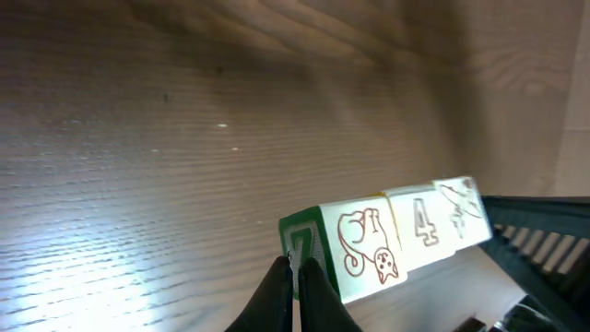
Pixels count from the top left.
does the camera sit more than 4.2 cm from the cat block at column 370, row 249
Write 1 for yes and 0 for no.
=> 1
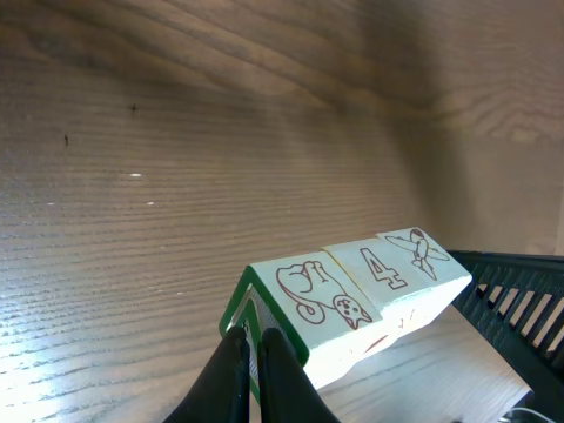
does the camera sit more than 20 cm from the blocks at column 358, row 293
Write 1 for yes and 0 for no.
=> 0
